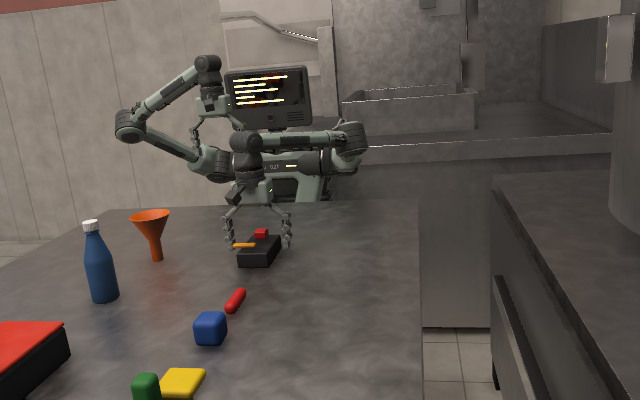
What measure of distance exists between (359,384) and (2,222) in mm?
4788

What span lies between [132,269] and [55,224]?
12.397 feet

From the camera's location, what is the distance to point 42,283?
113.8cm

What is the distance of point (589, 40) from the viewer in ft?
7.670

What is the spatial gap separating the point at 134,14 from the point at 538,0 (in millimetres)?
2784

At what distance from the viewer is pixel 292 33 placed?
3373 millimetres

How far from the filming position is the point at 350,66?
3456 millimetres

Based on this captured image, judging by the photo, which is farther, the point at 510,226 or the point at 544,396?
the point at 510,226

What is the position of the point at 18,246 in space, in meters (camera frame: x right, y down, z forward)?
(-2.553, 0.394, 4.413)

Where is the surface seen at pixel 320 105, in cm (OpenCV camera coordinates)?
(0.3, -64.6, 356.2)

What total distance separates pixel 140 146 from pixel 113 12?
100.9 cm

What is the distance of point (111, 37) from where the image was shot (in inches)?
154.49

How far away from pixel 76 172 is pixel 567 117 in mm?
3664

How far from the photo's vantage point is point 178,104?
398.1cm

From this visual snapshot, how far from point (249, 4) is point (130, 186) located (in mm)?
1793

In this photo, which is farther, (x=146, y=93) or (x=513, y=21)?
(x=146, y=93)

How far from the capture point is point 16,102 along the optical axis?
13.812 feet

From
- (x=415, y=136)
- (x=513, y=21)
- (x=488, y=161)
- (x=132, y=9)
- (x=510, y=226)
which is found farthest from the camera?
(x=132, y=9)

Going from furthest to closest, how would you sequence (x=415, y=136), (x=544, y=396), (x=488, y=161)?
(x=415, y=136), (x=488, y=161), (x=544, y=396)

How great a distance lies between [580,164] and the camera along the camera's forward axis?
214.2 centimetres

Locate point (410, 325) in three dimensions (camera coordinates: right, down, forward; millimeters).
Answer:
(144, 199, 828)

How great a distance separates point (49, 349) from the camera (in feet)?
2.547

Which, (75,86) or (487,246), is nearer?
(487,246)
